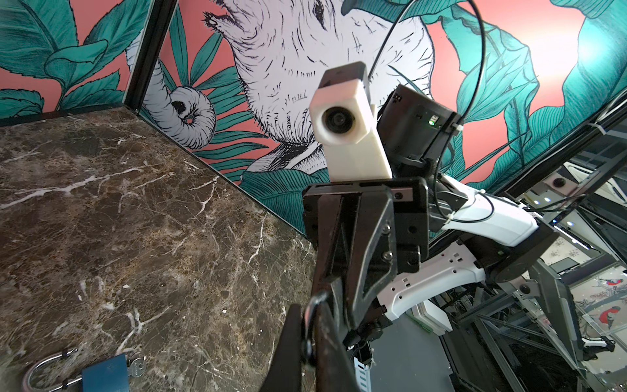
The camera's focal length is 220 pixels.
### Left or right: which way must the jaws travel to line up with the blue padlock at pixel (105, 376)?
Left

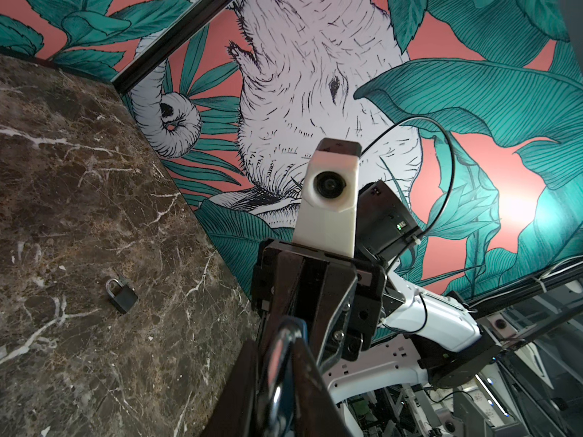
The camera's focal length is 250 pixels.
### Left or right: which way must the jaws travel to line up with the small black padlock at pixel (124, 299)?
Left

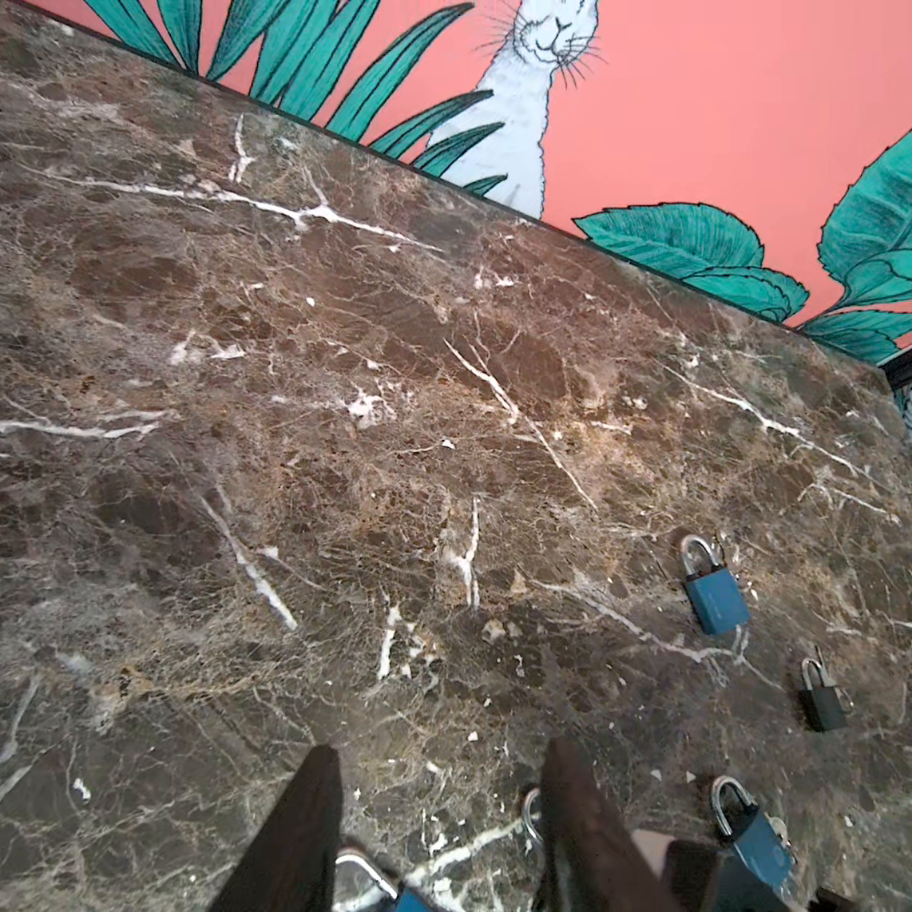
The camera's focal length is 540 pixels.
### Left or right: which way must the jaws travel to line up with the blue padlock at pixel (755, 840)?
Right

